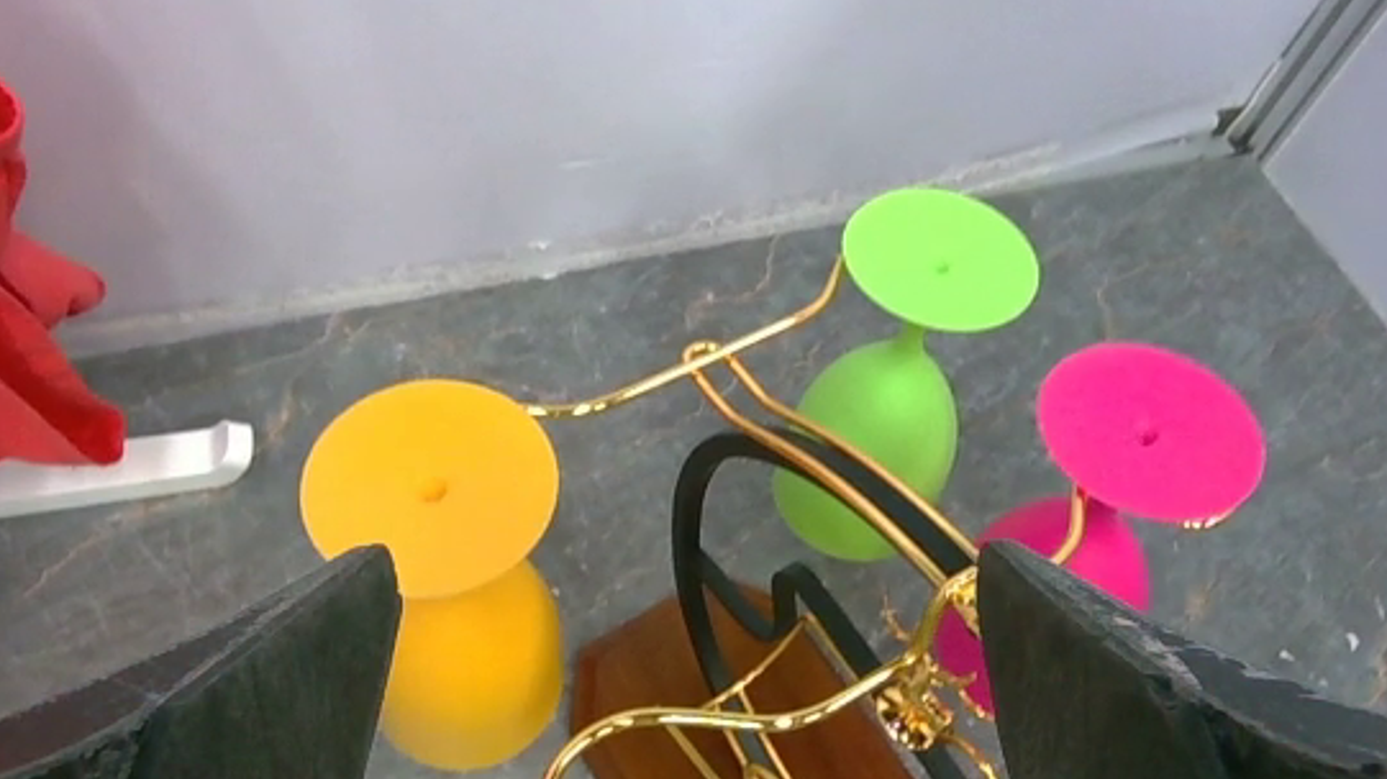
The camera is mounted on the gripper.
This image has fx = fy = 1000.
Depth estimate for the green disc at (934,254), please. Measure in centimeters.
Approx. 38.7 centimeters.
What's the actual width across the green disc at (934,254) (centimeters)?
Approx. 7.6 centimeters.
